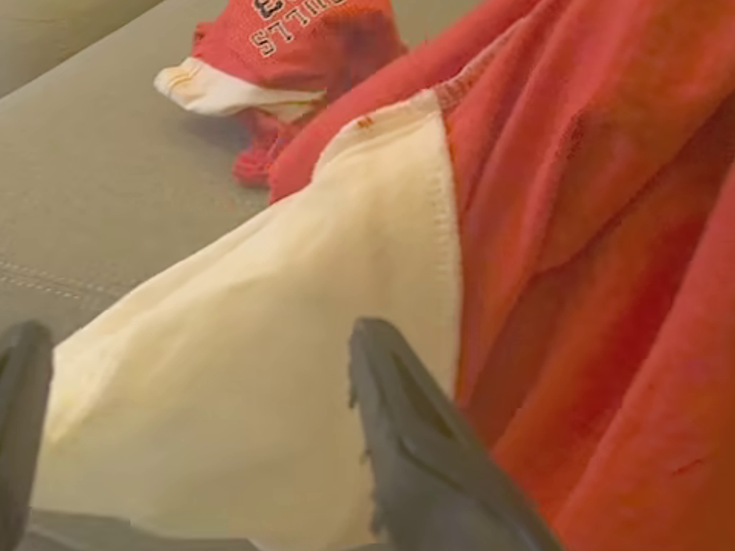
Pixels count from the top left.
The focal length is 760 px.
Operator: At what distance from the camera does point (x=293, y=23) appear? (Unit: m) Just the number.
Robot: 0.429
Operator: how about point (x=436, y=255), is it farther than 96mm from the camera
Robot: Yes.
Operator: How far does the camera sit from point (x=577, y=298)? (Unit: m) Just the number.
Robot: 0.195
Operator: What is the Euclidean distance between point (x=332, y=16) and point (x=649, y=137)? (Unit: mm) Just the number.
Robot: 288
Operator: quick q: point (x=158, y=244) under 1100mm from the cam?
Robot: Yes.
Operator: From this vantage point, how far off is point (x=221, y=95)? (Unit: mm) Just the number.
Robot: 459
